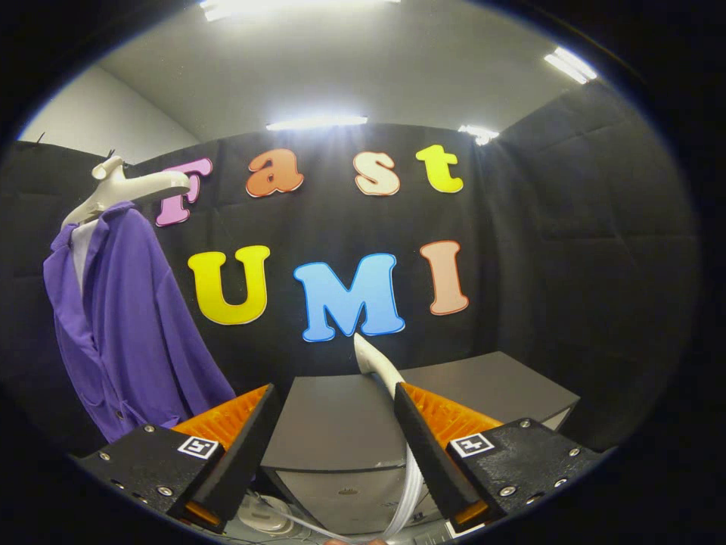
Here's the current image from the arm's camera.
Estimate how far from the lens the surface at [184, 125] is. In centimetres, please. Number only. 179.7
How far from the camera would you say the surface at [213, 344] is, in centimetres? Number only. 74.1
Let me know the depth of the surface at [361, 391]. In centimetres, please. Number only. 42.7
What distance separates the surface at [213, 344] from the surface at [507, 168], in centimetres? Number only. 142.2
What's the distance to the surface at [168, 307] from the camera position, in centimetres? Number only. 25.3
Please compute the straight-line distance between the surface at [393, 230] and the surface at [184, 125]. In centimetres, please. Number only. 295.4
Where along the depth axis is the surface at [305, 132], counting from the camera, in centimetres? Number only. 88.0
